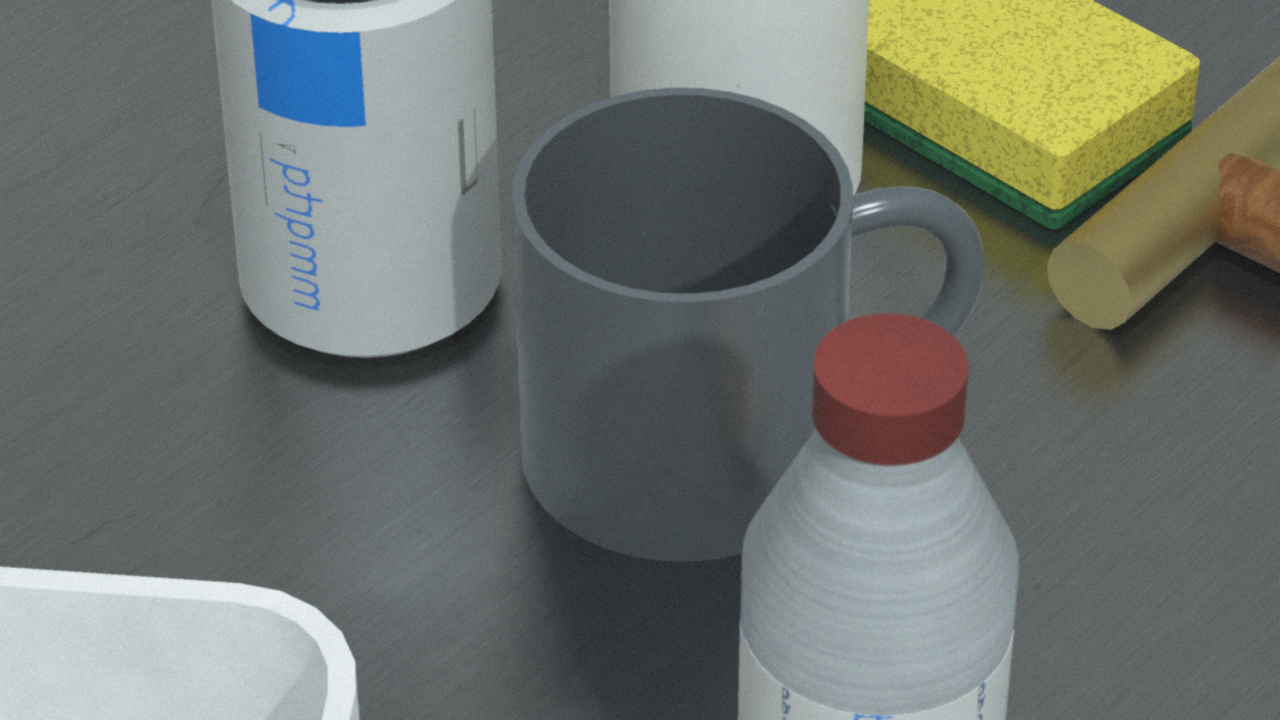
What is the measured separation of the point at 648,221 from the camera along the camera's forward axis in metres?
0.947

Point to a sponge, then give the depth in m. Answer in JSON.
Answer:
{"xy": [1028, 96], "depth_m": 1.013}

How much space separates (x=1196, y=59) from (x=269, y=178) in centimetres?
26.7

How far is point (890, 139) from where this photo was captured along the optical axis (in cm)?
104.5

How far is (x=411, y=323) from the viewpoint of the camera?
3.160 feet

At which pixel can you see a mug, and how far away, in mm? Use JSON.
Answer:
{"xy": [695, 374], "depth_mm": 877}

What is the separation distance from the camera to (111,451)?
37.35 inches

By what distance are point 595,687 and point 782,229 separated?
13.2cm

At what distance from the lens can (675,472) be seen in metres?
0.898

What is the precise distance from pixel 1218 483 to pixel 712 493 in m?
0.134

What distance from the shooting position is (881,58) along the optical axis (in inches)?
40.56

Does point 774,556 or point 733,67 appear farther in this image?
point 733,67

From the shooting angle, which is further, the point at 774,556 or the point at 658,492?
the point at 658,492

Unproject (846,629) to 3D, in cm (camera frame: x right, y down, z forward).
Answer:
(4.1, 5.3, 72.7)

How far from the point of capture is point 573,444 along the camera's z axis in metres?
0.905

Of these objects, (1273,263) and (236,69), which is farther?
(1273,263)

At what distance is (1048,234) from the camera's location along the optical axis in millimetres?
1013

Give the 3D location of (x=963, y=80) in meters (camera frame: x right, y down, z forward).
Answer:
(0.089, -0.077, 1.018)

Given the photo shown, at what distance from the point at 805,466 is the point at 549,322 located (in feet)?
0.554
